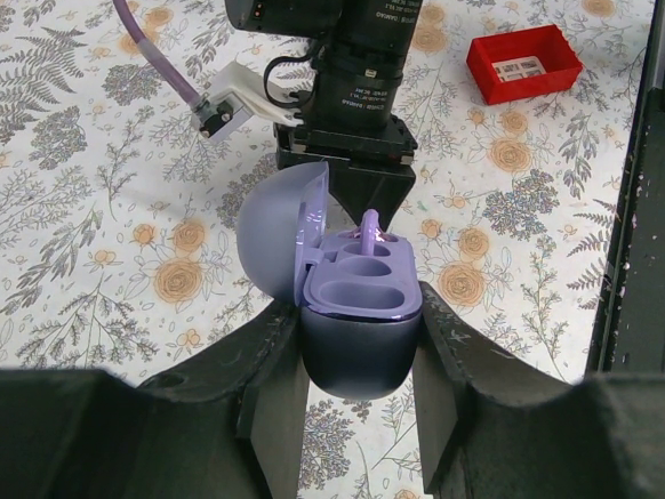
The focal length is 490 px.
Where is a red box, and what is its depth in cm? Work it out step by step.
Position in the image: (538, 42)
Edges: (471, 73), (575, 54)
Apparent size = √((575 - 471)² + (73 - 54)²) = 106 px
True size ≈ 10.9 cm
Depth = focal length × true size / apparent size = 490 × 10.9 / 106 = 50.4 cm
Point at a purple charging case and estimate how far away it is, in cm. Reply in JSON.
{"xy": [339, 273], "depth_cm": 11.4}
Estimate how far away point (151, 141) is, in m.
0.472
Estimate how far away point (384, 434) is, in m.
0.362
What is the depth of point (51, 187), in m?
0.444
